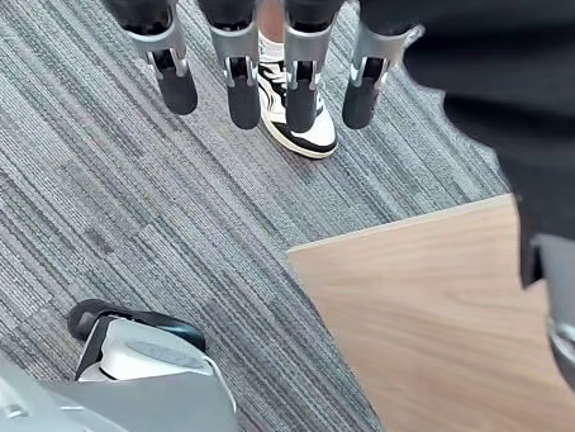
<question>Now determine: the surface at (245,254) or the surface at (305,82), which is farther from the camera?</question>
<answer>The surface at (245,254).</answer>
<question>Now determine: the surface at (82,309) or the surface at (212,185), which is farther from the camera?</question>
<answer>The surface at (212,185).</answer>
<question>Now determine: the surface at (326,156) or the surface at (53,285), which is farther from the camera?</question>
<answer>The surface at (326,156).</answer>
<question>quick q: the surface at (62,62) under 80 cm from the cam? Answer yes or no.</question>
<answer>Yes.</answer>
